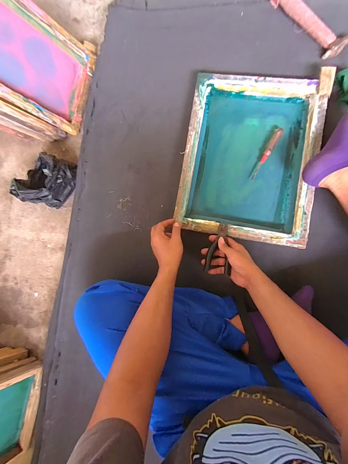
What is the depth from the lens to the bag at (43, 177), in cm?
69.0
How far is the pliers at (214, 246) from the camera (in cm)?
55.8
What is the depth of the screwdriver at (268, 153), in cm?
58.9
